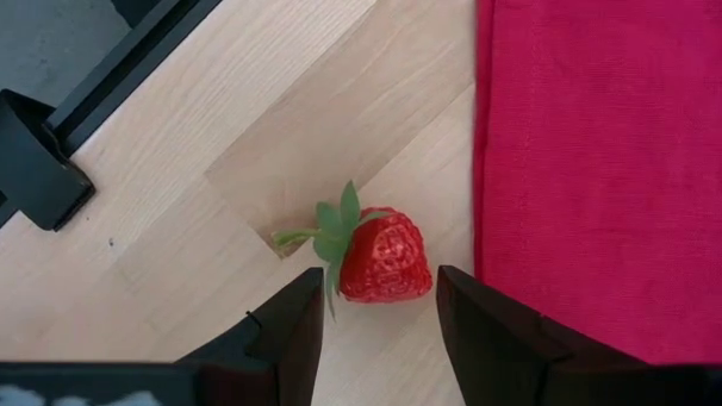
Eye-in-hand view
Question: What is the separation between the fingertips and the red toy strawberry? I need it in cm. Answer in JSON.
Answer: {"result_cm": 1.1}

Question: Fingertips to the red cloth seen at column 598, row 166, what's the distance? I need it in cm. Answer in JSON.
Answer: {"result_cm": 8.6}

